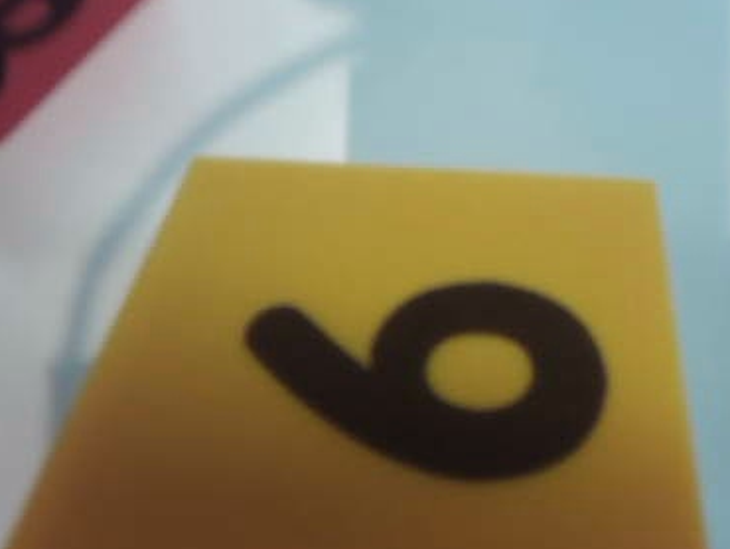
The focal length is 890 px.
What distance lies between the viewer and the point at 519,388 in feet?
0.23

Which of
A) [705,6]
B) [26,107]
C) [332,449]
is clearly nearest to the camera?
[332,449]

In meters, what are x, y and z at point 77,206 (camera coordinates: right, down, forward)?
(-0.057, -0.014, 0.188)

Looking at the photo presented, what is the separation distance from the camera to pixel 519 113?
0.541ft

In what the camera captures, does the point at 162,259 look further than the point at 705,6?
No

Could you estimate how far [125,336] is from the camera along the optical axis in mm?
78

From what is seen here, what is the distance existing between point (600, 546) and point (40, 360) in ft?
0.52

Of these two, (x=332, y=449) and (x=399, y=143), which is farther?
(x=399, y=143)

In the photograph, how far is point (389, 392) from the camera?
7.1 centimetres

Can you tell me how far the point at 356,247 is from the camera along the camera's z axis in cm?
8.3

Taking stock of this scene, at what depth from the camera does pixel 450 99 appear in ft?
0.55

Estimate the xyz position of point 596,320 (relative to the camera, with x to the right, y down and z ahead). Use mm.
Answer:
(20, 4, 75)

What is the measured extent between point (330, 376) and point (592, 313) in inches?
0.90

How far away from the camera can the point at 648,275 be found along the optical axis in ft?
0.26

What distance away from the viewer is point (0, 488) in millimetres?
203

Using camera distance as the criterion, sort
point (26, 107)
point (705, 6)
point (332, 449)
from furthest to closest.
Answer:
point (26, 107) > point (705, 6) > point (332, 449)

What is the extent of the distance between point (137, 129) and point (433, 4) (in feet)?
0.21

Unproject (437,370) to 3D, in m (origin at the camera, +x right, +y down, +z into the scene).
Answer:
(0.006, 0.008, 0.072)

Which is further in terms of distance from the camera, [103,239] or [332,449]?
[103,239]

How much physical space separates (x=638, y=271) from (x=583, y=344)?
11 millimetres

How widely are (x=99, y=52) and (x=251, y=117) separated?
0.03m

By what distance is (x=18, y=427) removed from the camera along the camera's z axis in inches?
7.85
